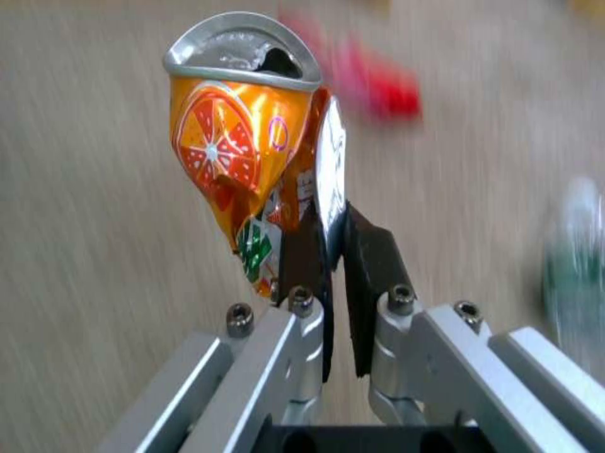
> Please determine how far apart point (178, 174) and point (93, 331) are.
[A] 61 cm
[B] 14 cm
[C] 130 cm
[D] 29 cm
[B] 14 cm
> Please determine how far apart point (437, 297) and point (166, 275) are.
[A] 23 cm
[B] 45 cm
[A] 23 cm
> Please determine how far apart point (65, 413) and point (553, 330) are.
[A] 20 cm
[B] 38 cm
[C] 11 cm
[B] 38 cm
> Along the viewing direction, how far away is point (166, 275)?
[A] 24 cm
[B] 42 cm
[A] 24 cm
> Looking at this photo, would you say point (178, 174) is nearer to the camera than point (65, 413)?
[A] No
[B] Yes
[A] No
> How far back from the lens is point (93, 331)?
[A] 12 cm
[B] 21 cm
[B] 21 cm
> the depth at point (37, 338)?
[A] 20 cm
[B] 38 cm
[A] 20 cm
